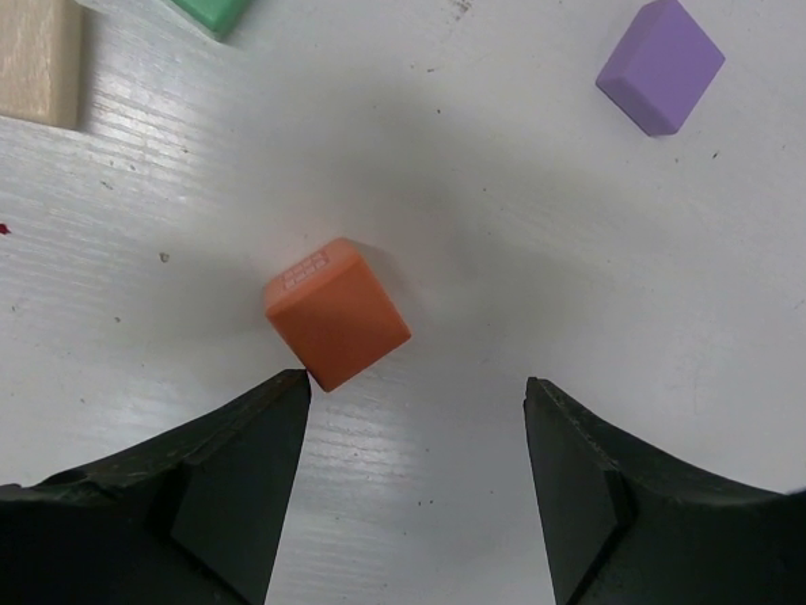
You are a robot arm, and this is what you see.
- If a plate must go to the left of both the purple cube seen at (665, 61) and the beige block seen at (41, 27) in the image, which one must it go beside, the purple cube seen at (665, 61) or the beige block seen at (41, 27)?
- the beige block
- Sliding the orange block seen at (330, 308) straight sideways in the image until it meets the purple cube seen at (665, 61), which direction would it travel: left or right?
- right
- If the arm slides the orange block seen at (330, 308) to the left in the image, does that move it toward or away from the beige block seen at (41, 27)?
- toward
